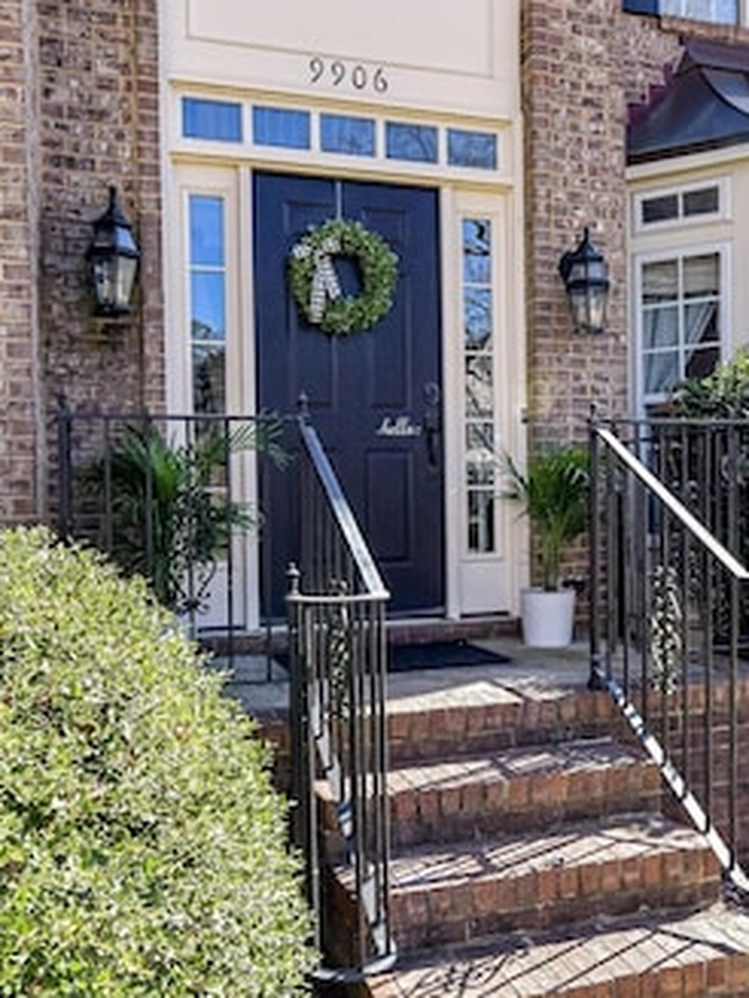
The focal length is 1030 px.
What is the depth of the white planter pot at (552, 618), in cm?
532.0
